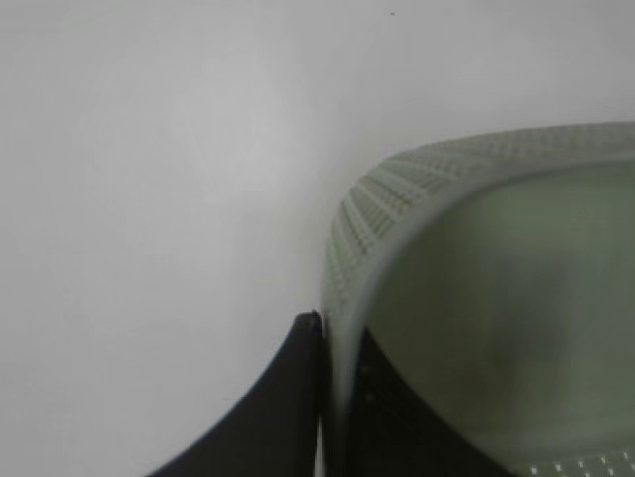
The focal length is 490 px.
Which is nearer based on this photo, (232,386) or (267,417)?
(267,417)

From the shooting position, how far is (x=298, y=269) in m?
0.275

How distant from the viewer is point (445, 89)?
26.2 cm

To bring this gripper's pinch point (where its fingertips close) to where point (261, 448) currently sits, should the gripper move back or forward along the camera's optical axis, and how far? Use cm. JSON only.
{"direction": "back", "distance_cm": 5.4}

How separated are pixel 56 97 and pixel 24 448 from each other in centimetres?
19.7

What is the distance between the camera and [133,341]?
0.898ft

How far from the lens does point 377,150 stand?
266 mm

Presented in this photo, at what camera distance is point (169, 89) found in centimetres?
25.0

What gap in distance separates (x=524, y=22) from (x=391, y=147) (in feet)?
0.310

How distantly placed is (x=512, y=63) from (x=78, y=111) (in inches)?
8.92

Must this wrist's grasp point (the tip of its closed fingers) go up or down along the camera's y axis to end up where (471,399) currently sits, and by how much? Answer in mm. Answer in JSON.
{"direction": "down", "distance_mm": 40}

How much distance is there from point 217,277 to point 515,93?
0.191 m

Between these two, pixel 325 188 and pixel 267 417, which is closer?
pixel 267 417

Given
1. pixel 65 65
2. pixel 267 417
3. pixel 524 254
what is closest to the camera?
pixel 267 417

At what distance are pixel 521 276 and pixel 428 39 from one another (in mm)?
135

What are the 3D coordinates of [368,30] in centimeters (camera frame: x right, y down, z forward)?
(2.6, -9.9, 25.4)

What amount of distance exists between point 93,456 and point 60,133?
0.183 meters

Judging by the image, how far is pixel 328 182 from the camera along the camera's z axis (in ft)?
0.876

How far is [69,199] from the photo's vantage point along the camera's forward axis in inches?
10.07

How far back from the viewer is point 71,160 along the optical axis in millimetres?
252

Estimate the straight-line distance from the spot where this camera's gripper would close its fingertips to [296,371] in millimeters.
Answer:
32

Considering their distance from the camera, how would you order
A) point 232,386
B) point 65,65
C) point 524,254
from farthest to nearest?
point 232,386
point 65,65
point 524,254

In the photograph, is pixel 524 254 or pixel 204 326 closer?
pixel 524 254

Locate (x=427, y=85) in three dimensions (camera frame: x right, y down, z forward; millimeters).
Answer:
(58, -73, 261)

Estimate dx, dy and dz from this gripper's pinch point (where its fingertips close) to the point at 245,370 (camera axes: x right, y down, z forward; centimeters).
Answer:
(-4.4, 5.4, 16.3)

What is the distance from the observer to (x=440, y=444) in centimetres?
6.8

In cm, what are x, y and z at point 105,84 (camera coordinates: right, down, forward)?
(-10.6, -6.9, 24.7)
